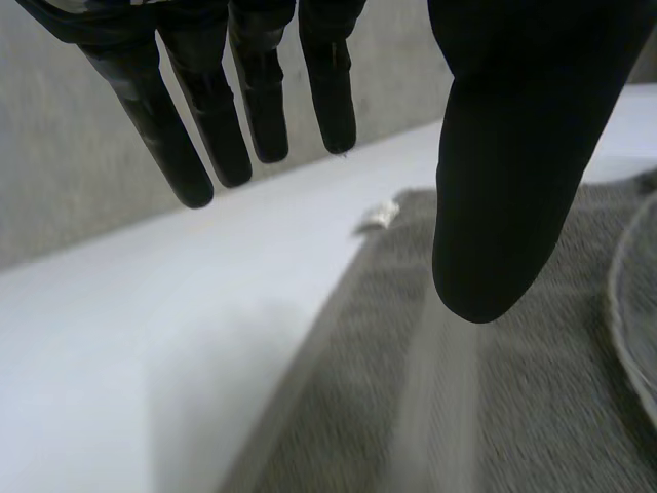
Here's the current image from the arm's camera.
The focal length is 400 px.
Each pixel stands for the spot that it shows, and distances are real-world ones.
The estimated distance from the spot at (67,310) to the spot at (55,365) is 100 mm.
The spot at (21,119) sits 536 mm from the camera.
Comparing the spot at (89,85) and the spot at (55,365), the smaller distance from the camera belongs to the spot at (55,365).
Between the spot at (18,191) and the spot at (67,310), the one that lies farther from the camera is the spot at (18,191).
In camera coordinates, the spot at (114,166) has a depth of 601 mm.
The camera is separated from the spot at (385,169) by 662 mm.
